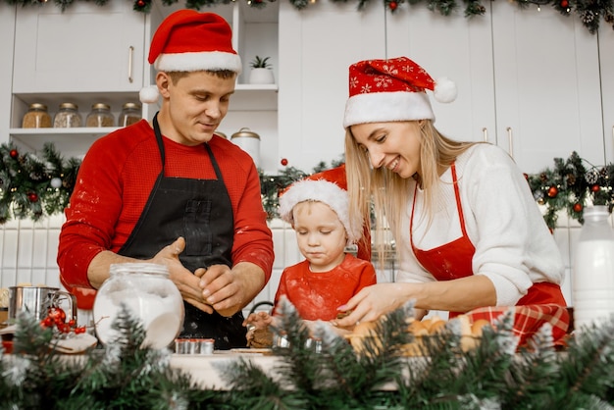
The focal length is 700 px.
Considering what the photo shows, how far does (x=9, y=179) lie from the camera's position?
306 cm

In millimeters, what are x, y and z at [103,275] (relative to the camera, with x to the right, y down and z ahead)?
(-427, 147, 1466)

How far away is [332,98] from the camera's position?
130 inches

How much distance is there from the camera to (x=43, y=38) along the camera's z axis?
3.38 metres

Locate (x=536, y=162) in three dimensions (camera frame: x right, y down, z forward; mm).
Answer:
(1057, -197, 3225)

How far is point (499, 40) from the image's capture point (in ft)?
10.9

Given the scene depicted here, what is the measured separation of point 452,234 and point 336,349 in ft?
3.00

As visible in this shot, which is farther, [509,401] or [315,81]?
[315,81]

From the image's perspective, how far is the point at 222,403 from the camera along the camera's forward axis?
77 centimetres

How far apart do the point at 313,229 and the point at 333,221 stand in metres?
0.07

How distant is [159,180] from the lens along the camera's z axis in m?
1.75

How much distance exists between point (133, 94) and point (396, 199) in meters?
1.95

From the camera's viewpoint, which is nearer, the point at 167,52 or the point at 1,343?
the point at 1,343

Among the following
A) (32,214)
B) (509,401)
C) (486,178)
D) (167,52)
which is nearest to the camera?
(509,401)

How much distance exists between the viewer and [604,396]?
29.6 inches

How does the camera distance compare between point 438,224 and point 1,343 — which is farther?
point 438,224

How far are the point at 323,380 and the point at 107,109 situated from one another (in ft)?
9.39

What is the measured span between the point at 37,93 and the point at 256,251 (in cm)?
206

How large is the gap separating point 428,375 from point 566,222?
2912 mm

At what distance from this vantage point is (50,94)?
3346 mm

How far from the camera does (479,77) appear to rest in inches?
130

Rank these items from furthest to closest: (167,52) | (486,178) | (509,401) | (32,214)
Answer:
(32,214)
(167,52)
(486,178)
(509,401)

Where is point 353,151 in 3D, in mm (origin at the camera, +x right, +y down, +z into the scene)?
(117, -134, 1754)
